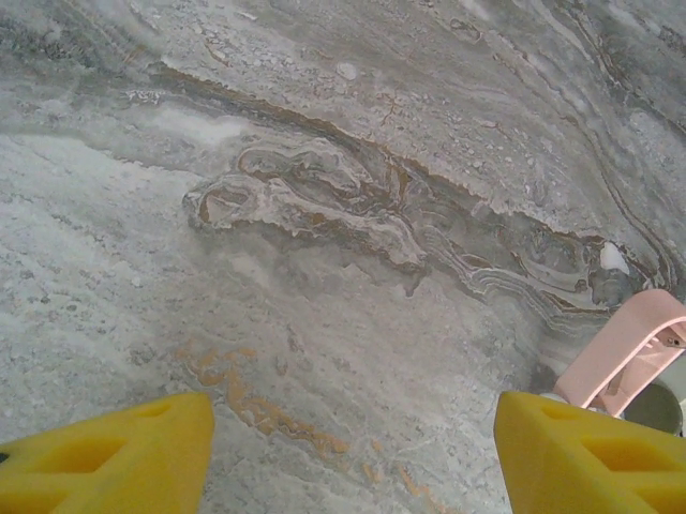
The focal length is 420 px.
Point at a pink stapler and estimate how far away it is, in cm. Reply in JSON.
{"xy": [641, 339], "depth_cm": 14.3}
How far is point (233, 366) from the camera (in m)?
0.150
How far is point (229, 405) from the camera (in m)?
0.146
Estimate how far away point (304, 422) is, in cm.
15.3
